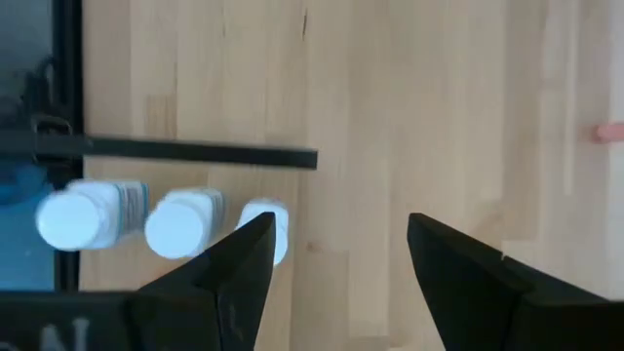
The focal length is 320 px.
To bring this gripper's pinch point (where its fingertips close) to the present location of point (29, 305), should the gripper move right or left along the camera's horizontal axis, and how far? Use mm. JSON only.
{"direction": "left", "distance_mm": 42}

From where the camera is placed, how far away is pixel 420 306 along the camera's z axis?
1.215ft

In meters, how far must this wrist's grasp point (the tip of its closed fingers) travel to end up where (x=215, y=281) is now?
0.055

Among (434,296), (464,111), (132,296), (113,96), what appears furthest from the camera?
(464,111)

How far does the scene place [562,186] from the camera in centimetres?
38.6

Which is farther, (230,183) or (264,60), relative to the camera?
(264,60)

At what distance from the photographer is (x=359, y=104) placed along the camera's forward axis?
14.15 inches

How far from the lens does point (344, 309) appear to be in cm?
36.1

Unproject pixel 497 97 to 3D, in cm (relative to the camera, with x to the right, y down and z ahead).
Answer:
(22.5, -9.2, 37.6)

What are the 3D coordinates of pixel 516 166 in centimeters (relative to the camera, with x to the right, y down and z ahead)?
(25.0, -0.9, 37.9)

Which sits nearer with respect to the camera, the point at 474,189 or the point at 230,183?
the point at 230,183

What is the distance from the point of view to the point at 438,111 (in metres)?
0.369

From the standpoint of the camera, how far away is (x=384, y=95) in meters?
0.362

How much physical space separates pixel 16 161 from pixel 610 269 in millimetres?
664

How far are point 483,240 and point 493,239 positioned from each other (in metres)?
0.014

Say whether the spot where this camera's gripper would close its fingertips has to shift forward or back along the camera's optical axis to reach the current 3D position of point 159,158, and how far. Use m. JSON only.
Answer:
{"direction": "forward", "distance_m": 0.057}

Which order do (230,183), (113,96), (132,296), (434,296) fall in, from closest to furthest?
(132,296) < (434,296) < (230,183) < (113,96)

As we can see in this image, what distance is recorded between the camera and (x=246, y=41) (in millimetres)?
346

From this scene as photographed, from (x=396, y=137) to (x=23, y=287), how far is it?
0.428 metres

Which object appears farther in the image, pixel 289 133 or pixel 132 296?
pixel 289 133

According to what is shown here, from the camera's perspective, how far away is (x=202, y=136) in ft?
1.125

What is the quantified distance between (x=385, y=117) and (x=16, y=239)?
1.347 feet

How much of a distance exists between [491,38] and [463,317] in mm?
402

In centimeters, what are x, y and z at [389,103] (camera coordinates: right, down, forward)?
(9.1, -8.0, 36.3)

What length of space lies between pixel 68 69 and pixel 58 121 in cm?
5.8

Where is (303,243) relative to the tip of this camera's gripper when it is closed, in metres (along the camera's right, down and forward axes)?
(-0.017, 0.059, 0.246)

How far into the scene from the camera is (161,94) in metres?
0.338
